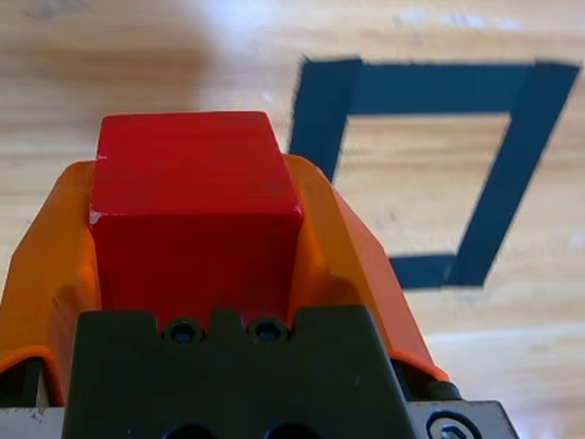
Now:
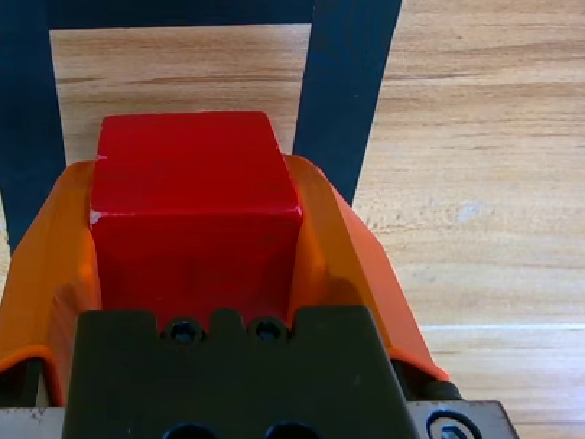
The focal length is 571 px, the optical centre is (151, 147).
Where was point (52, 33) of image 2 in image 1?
[349, 120]
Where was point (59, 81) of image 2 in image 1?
[343, 153]
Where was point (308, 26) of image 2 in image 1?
[509, 117]
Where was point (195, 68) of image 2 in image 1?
[433, 144]
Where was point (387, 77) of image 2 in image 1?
[547, 149]
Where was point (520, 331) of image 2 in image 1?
out of view
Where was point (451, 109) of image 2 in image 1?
[580, 170]
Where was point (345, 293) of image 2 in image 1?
on the gripper
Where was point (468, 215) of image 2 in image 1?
[575, 243]
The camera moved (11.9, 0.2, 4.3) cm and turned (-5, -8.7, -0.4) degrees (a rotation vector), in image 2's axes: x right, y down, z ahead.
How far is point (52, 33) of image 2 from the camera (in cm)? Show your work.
Same point in image 1: (349, 120)
Lens distortion: small
Without the rotation = (349, 120) rotated by (5, 8.7, 0.4) degrees = (455, 68)
Parallax in x = 455 − 52 = 403 px
Pixels from centre = 455 − 151 = 304 px
Depth = (focal length × move right − pixels from centre × move ahead) ÷ parallax = (571 × 11.9 − 304 × 4.3) ÷ 403 = (6794.9 − 1307.2) ÷ 403 = 5487.7 ÷ 403 = 13.6 cm
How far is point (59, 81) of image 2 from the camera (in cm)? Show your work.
Same point in image 1: (343, 153)
Lens distortion: small
Without the rotation = (343, 153) rotated by (5, 8.7, 0.4) degrees = (446, 103)
Parallax in x = 446 − 59 = 387 px
Pixels from centre = 446 − 151 = 295 px
Depth = (focal length × move right − pixels from centre × move ahead) ÷ parallax = (571 × 11.9 − 295 × 4.3) ÷ 387 = (6794.9 − 1268.5) ÷ 387 = 5526.4 ÷ 387 = 14.3 cm
